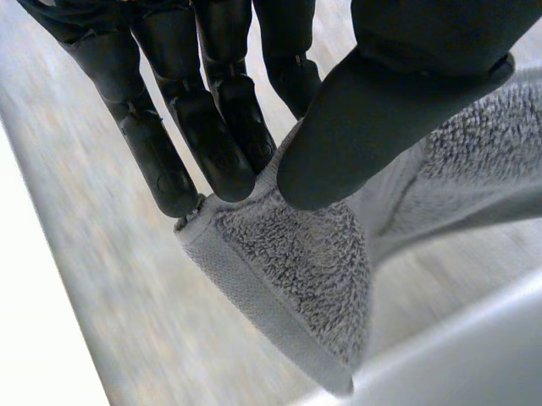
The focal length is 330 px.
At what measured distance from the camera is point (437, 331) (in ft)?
1.894

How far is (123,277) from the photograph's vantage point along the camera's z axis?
56.2 cm

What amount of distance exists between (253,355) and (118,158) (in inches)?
16.47

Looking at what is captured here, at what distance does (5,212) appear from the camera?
537 millimetres

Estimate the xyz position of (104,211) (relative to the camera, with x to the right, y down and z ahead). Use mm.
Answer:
(-291, 11, 576)

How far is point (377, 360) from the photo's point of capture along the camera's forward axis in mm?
575

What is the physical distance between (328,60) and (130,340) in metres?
0.634

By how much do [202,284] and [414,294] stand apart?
38.0cm

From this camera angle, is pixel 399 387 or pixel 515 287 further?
pixel 515 287

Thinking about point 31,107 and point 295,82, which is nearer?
point 295,82

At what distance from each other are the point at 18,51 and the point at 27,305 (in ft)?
1.504

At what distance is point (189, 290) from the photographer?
0.567 m

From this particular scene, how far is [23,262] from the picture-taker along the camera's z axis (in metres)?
0.532

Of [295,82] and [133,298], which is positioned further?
[133,298]

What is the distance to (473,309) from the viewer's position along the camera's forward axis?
23.55 inches

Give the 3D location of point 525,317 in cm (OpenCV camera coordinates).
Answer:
(38.7, 17.1, 50.2)

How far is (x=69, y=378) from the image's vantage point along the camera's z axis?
0.509 m
